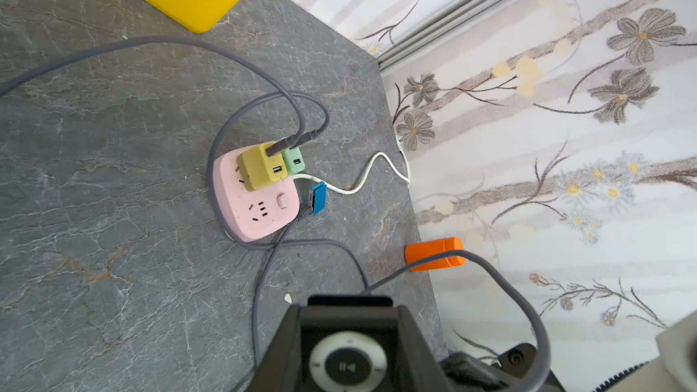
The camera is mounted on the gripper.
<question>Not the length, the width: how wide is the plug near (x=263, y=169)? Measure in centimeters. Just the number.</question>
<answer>4.9</answer>
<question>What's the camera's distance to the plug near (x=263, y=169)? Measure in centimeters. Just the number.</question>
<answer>30.4</answer>
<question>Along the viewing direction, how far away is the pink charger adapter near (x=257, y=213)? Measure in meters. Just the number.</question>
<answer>0.331</answer>
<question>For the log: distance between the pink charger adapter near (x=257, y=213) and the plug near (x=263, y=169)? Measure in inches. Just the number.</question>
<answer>2.2</answer>
